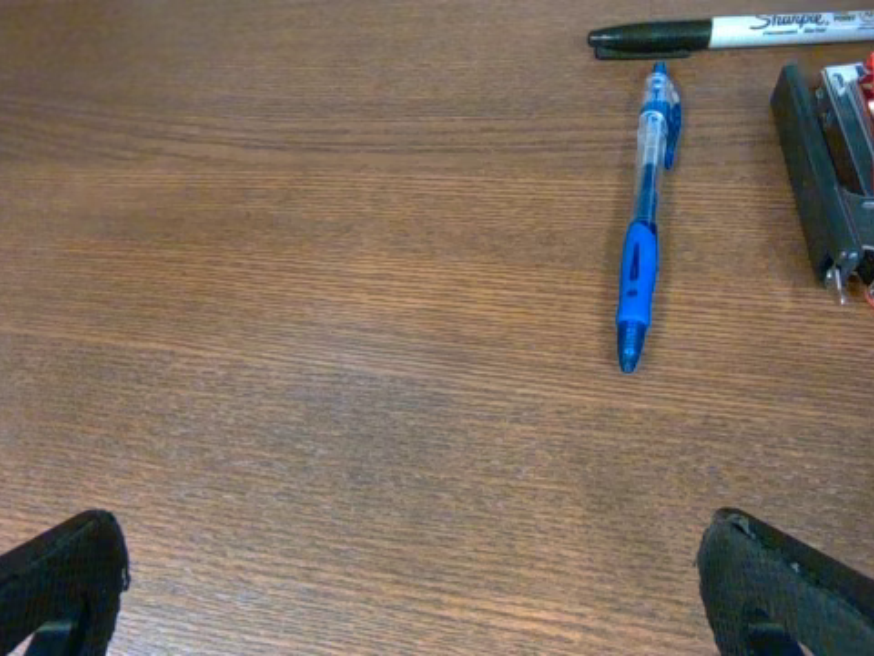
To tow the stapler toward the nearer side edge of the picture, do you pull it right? Yes.
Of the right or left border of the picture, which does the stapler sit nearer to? Right.
